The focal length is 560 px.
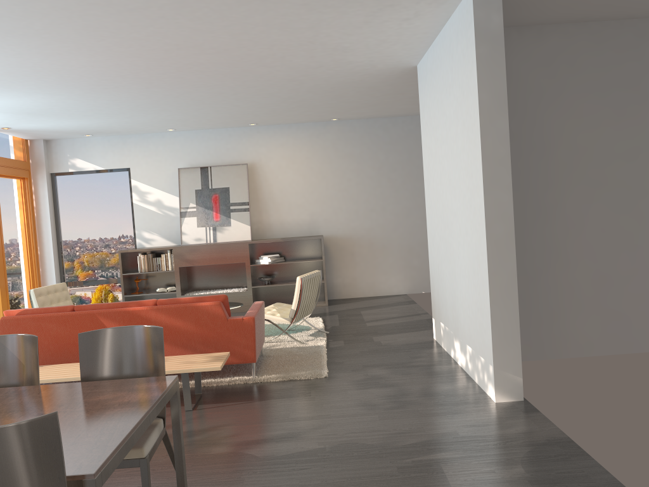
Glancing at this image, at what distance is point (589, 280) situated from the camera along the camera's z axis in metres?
5.34

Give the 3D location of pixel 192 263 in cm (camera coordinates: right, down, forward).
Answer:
(-217, 41, 928)

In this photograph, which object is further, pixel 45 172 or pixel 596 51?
pixel 45 172

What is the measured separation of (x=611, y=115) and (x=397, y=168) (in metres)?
4.87

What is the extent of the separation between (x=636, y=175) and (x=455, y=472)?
3575 mm

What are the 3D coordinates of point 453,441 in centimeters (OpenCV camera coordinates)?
(84, 132, 366)

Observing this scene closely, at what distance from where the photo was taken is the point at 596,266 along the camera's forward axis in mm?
5338

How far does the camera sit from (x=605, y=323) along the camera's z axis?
5.36m

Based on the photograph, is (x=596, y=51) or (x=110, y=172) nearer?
(x=596, y=51)

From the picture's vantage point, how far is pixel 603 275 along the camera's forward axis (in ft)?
17.5

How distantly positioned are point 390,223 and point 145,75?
5.22 metres

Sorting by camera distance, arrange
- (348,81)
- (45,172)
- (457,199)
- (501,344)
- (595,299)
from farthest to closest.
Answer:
(45,172) → (348,81) → (595,299) → (457,199) → (501,344)

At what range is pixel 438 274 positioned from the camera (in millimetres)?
6068

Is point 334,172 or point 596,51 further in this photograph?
point 334,172

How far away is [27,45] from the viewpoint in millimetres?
4805

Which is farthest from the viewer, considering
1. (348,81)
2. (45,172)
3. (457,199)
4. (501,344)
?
(45,172)

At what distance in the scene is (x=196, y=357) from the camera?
4954 mm

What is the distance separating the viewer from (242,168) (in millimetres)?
9753

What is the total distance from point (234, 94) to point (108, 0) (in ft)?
10.7

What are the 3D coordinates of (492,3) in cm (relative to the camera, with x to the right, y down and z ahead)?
(125, -175, 419)

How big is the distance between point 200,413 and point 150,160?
6.36 m

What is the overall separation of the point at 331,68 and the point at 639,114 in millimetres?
3135

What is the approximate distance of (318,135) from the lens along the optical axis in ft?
32.5
